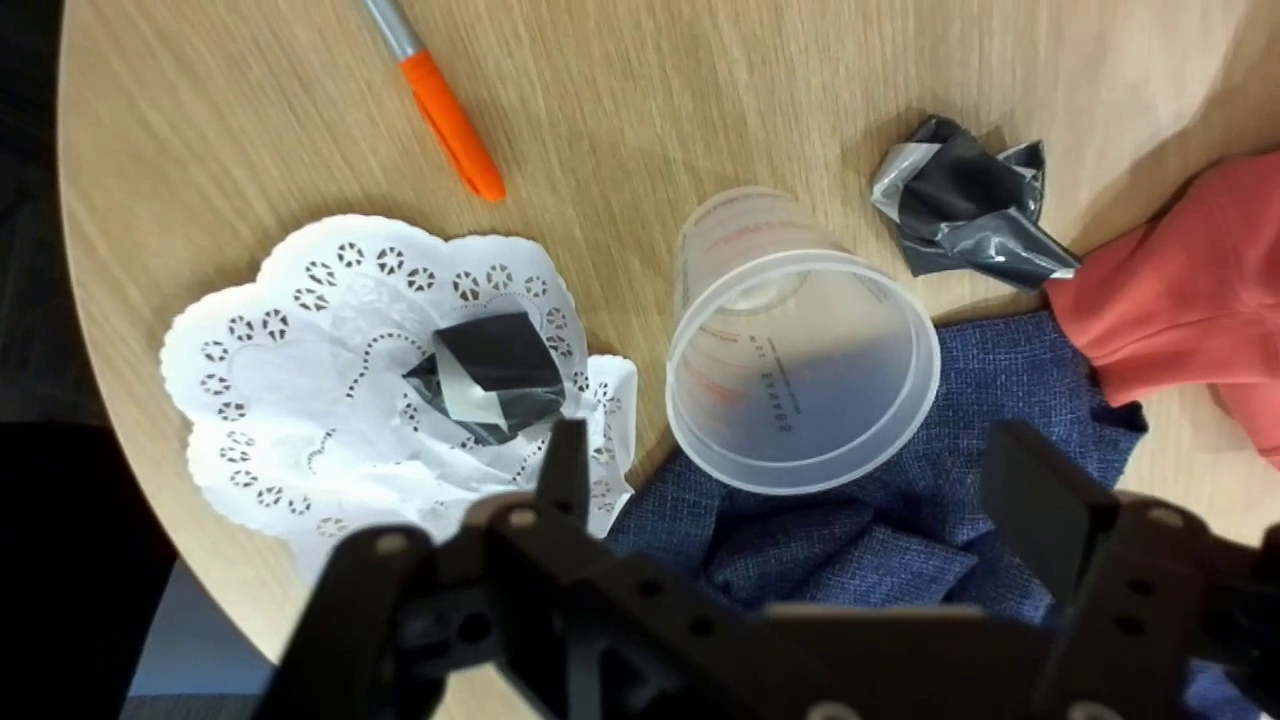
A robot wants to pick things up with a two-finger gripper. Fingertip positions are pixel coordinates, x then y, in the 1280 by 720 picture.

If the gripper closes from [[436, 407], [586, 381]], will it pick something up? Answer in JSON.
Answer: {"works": true}

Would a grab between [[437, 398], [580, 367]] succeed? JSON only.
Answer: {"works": true}

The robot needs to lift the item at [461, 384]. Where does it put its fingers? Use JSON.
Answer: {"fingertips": [[422, 314], [565, 407]]}

